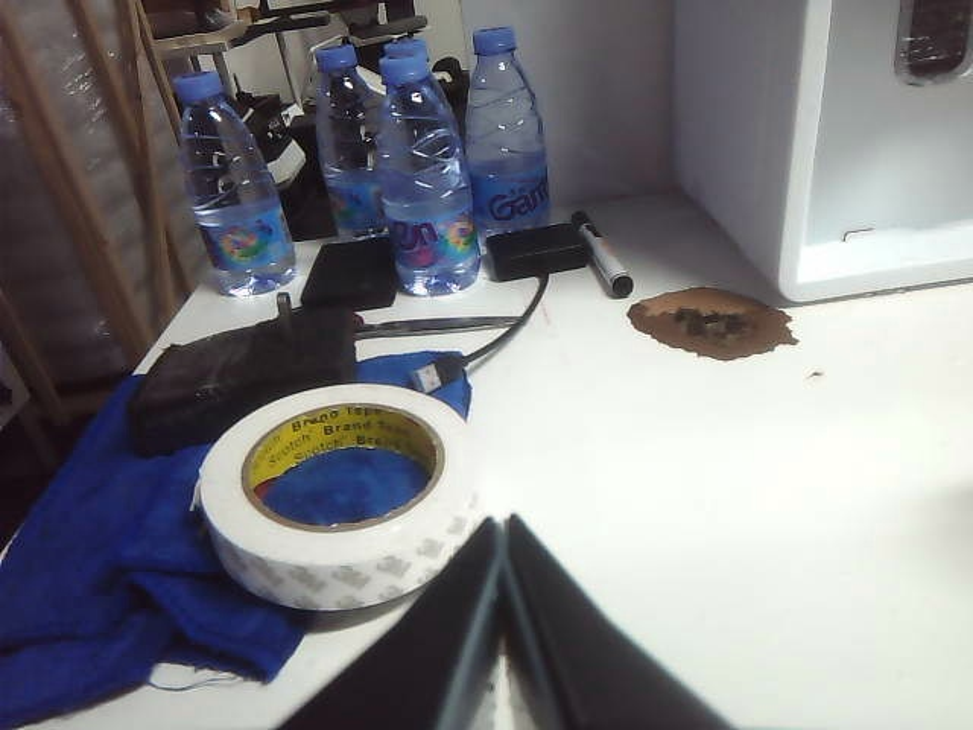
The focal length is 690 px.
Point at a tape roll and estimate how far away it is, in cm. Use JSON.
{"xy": [295, 563], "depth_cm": 26.0}
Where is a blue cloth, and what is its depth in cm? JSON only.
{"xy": [116, 589], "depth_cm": 29.0}
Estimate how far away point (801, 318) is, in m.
0.427
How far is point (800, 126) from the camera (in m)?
0.373
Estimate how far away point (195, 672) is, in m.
0.276
